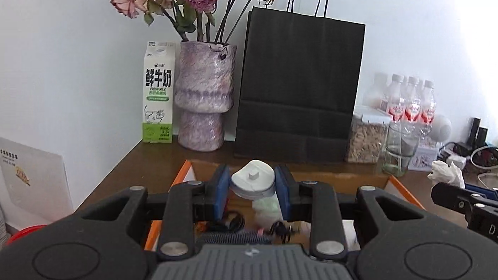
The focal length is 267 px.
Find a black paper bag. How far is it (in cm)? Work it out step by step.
Location: (300, 88)
Edges: (240, 80), (355, 97)
Size in the image = sqrt((355 - 240)^2 + (97 - 80)^2) = 116 px
Real size: about 25.3 cm
Depth = focal length * real size / size in the image = 267 * 25.3 / 116 = 58.2 cm
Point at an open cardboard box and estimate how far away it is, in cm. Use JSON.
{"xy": [365, 179], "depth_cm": 38.8}
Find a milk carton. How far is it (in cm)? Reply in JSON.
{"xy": [158, 94], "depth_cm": 57.2}
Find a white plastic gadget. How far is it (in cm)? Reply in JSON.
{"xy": [253, 180], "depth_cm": 14.4}
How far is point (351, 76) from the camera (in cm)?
54.6
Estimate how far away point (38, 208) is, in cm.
75.7
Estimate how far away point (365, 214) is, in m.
0.079
